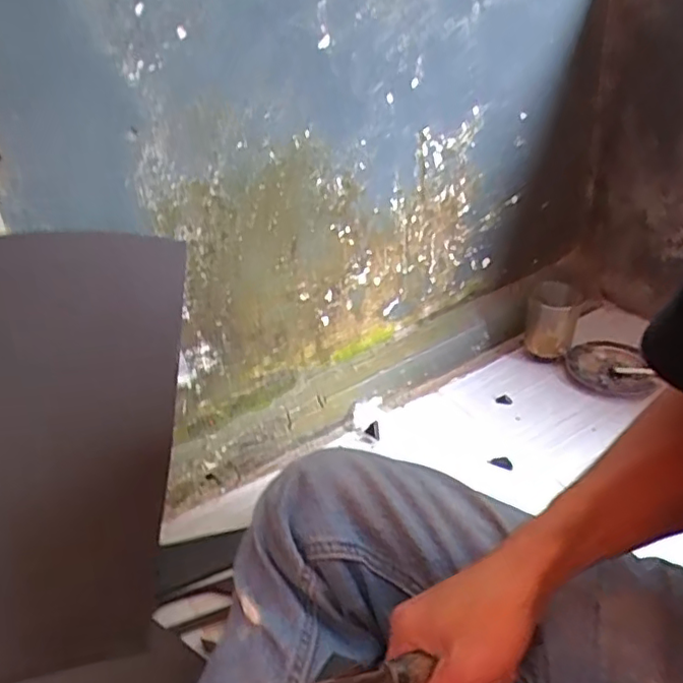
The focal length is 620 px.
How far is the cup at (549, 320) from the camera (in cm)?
86.1
